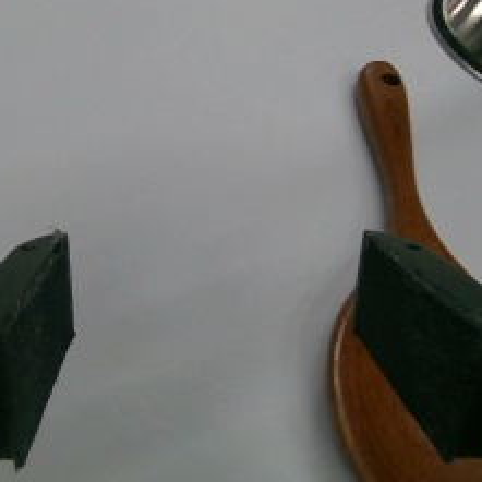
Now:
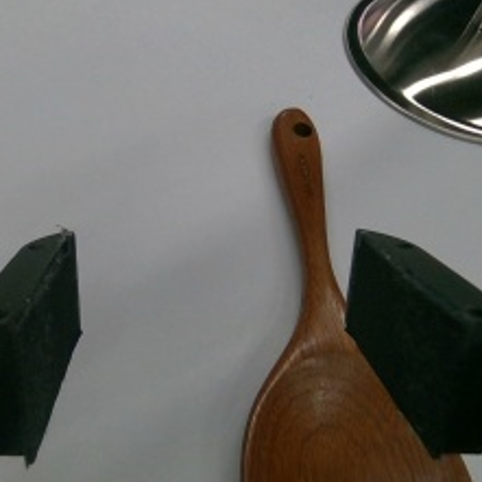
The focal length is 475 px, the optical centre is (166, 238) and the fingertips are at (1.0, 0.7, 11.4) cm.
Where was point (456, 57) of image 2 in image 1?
out of view
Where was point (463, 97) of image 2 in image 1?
out of view
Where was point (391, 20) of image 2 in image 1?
out of view
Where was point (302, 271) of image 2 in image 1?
[387, 202]
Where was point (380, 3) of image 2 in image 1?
out of view
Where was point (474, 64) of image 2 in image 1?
out of view
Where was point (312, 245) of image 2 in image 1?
[401, 177]
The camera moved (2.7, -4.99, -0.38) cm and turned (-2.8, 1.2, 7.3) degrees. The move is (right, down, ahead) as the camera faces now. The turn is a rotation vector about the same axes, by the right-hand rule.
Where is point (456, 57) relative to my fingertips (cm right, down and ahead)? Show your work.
In image 1: out of view, so can't triangulate
Depth ≈ 26.6 cm
Right of the camera ≈ 16.5 cm
Down from the camera ≈ -10.2 cm
From the fingertips = (right, down, depth) - fingertips = (16.5, -10.2, 26.6) - (1.0, 0.7, 11.4) = (15.5, -10.9, 15.2) cm
Would closing now pinch that exact spot? no
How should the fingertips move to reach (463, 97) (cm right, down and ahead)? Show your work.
In image 1: out of view, so can't triangulate
Depth ≈ 25.3 cm
Right of the camera ≈ 16.0 cm
Down from the camera ≈ -7.6 cm
From the fingertips = (right, down, depth) - fingertips = (16.0, -7.6, 25.3) - (1.0, 0.7, 11.4) = (15.0, -8.3, 13.9) cm
Would closing now pinch that exact spot? no
